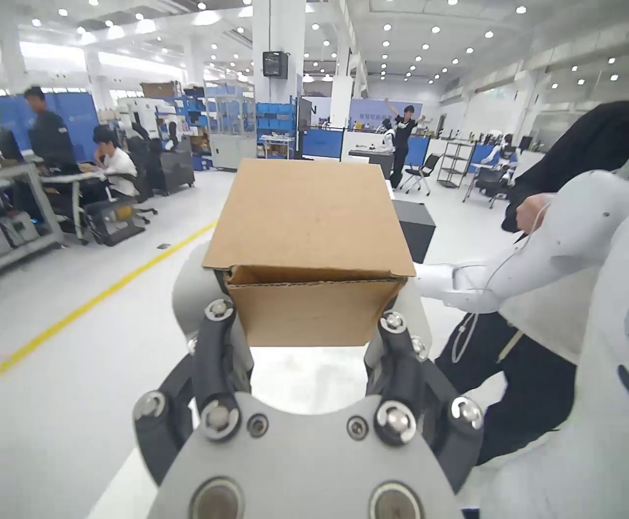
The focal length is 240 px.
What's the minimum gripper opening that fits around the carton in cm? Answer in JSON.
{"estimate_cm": 8.5}
